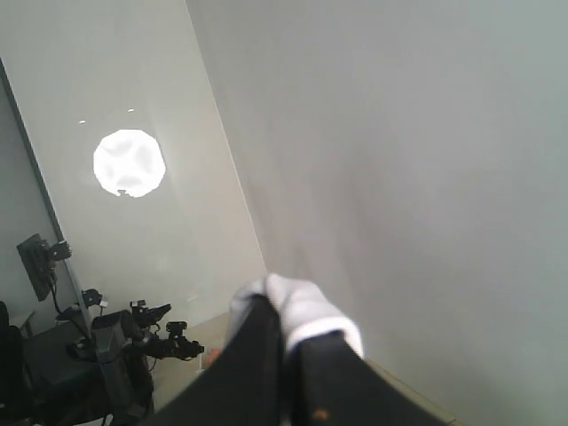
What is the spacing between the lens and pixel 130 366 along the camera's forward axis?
132.8 cm

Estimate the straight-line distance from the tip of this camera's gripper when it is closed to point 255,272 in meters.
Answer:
2.341

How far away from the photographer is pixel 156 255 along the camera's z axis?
2.281 meters

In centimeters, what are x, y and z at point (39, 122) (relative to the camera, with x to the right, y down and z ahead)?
(-113.7, -34.7, 206.5)

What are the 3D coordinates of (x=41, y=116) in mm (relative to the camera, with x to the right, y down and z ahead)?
(-1128, -371, 2064)

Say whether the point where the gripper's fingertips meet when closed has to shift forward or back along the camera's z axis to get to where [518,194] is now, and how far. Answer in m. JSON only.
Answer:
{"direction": "forward", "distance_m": 0.629}

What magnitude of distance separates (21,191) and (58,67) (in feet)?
3.794

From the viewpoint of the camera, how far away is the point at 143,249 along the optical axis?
7.415ft

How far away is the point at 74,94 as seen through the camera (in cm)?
208.6

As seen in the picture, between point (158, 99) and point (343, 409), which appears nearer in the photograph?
point (343, 409)

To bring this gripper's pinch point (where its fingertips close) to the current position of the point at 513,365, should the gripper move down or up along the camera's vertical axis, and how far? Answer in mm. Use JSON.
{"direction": "down", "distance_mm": 305}

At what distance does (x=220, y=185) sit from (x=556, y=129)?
1.839 meters

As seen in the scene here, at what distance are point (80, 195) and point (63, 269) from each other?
2.539ft

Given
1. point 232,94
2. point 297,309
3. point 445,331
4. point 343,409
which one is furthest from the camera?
point 232,94

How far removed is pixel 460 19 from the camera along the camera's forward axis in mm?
751

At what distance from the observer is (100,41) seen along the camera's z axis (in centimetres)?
208.7

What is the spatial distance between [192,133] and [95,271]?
2.772 ft

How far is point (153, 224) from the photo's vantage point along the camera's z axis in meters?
2.260

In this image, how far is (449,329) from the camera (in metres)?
1.037

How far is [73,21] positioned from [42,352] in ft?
6.426

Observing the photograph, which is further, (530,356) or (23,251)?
(23,251)

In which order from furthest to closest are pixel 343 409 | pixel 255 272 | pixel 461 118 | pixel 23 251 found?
pixel 255 272 > pixel 23 251 > pixel 461 118 > pixel 343 409

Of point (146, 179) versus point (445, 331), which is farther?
point (146, 179)

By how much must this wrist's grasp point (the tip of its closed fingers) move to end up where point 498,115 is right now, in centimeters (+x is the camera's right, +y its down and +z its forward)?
(35.9, -16.8, 61.9)

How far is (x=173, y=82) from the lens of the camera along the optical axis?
7.242 feet

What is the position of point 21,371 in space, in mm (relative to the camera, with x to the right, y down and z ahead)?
(-1574, 1058, 2661)

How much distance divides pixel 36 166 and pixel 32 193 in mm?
897
